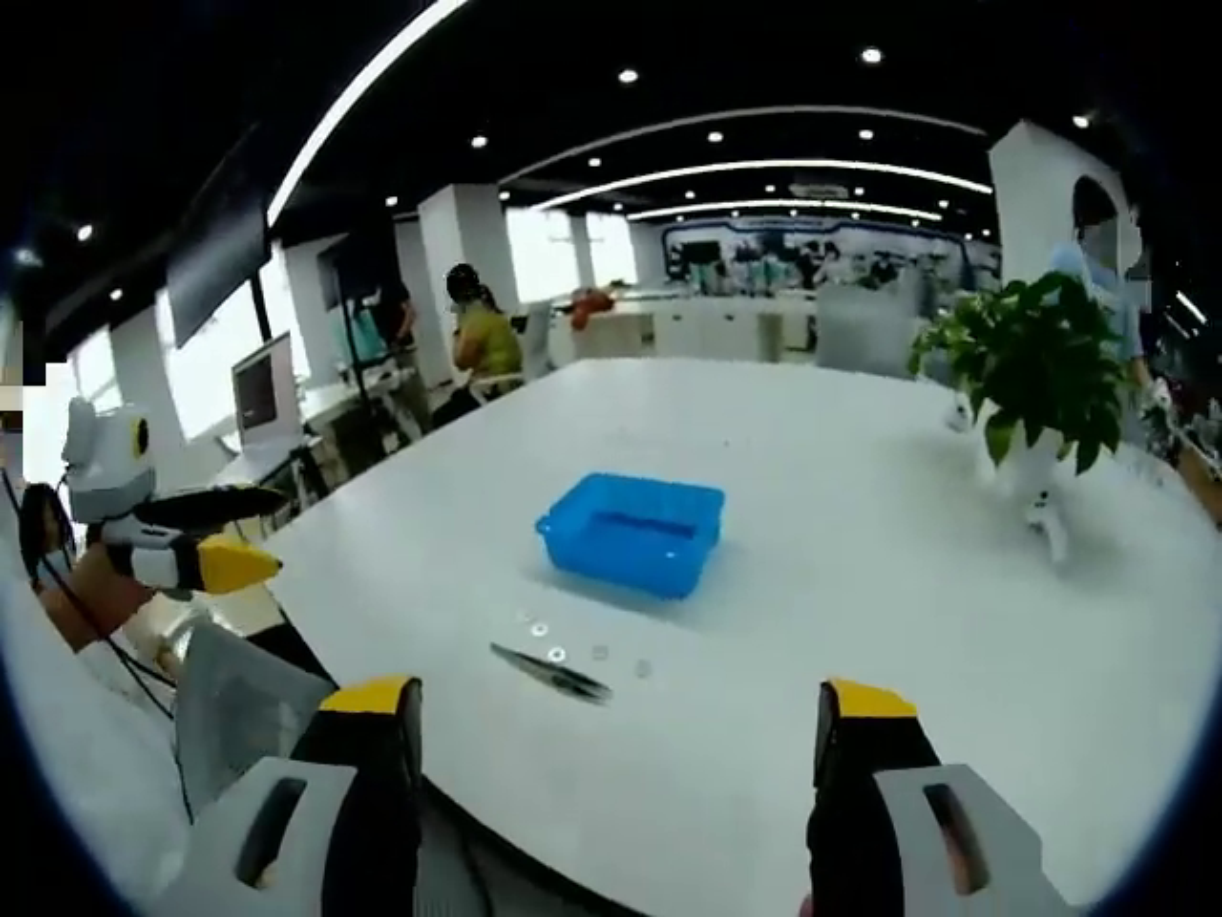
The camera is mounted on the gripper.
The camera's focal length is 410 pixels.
Give a pixel on any container, and its distance along the optical axis in inches.
=> column 634, row 533, 15.3in
Any tweezers in view? (Y/N)
=> Y
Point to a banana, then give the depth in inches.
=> I'd need a view that shows the banana, and this one doesn't.
